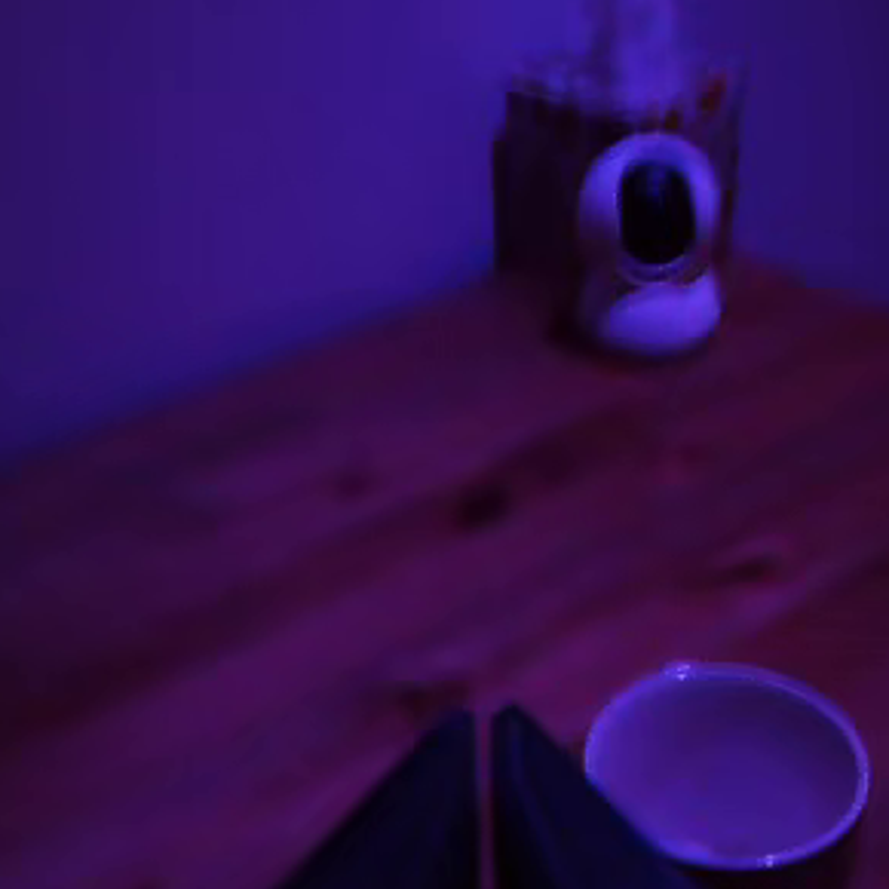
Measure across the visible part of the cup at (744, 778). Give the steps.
Physical size ≈ 8.1 cm
Edge pixels: (630, 689), (850, 860)
Size in the image = √((850 − 630)² + (860 − 689)²) = 279 px
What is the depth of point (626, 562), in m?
0.63
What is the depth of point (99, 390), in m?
0.79
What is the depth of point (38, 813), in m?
0.53
